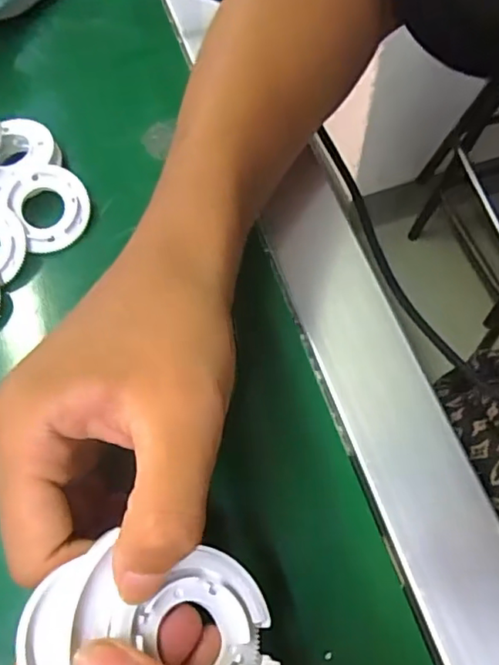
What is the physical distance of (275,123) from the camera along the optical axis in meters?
0.240

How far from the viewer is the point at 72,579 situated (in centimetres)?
13.8

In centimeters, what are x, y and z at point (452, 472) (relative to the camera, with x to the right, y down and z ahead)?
(7.4, 5.2, 21.2)

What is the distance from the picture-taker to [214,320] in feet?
0.567

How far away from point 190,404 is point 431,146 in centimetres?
125.4

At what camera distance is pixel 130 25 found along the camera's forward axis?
0.363 meters

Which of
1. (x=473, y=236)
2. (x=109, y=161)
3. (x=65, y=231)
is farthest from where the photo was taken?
(x=473, y=236)

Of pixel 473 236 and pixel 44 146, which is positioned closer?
pixel 44 146

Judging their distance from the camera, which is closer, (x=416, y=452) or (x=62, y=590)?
(x=62, y=590)

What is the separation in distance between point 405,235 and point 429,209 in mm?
78

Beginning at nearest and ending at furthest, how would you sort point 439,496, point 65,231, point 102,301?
point 102,301, point 439,496, point 65,231

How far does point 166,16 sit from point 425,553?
0.326m

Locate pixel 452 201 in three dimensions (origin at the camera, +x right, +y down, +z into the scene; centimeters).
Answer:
(44.3, -28.2, 136.2)

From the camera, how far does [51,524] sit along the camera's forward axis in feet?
0.480

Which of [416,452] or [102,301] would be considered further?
[416,452]

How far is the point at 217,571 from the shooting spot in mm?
165

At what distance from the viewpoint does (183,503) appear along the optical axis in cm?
13.6

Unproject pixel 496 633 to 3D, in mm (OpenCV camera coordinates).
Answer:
(82, 100, 186)

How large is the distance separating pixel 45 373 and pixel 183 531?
0.191ft

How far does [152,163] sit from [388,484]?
0.195 meters

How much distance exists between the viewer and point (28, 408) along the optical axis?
147 mm

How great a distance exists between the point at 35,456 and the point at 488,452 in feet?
0.985

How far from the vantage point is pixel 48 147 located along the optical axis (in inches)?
11.55
